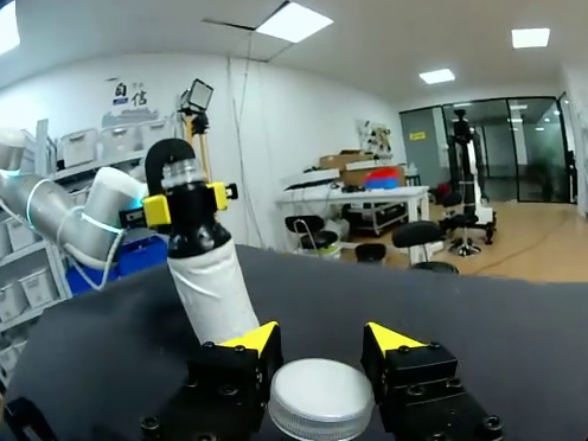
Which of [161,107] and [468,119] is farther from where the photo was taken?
[468,119]

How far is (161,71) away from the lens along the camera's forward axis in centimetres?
198.0

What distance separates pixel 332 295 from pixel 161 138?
186.6cm

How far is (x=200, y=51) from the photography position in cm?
219.2

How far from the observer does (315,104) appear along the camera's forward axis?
3.394 meters

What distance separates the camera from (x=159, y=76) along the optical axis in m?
1.972

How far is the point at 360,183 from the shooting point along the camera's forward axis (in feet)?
10.100

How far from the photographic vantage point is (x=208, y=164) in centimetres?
239.8

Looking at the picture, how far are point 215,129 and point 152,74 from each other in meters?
0.976

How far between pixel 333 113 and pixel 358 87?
1.114 meters

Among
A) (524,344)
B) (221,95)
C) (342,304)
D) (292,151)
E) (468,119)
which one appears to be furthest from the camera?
(468,119)

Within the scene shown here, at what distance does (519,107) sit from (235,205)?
18.068ft

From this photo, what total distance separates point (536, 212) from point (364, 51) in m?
3.712

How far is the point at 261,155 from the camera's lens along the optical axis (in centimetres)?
282.3

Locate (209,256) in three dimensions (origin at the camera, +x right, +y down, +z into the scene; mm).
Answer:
(-67, 27, 186)

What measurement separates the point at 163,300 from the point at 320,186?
203.1 centimetres

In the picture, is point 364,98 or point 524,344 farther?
point 364,98

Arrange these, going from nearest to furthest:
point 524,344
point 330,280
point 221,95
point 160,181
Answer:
point 524,344 < point 160,181 < point 330,280 < point 221,95

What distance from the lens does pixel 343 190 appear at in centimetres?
211.7

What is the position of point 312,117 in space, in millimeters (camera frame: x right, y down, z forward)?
(228, -1459, 3340)

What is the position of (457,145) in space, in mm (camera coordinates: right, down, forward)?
(1889, -944, 2412)

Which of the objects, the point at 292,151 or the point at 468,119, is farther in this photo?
the point at 468,119

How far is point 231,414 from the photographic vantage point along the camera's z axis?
0.078 m
